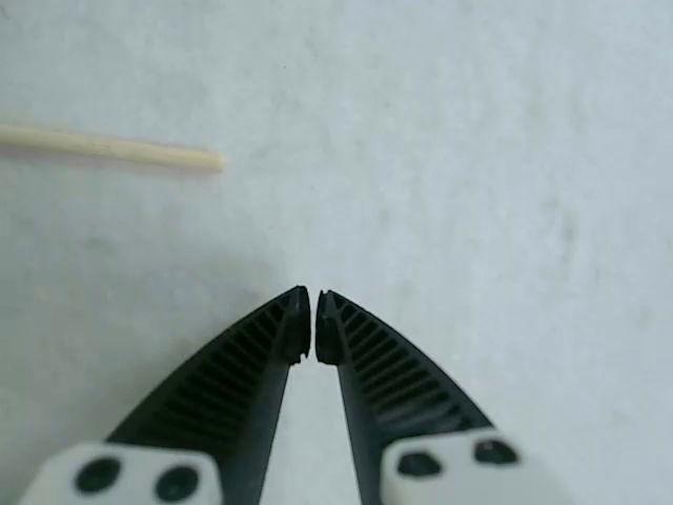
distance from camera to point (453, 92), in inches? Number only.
8.1
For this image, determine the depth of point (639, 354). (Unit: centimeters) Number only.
25.9
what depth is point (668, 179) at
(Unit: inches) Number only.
10.0
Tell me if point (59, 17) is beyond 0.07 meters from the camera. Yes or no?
Yes
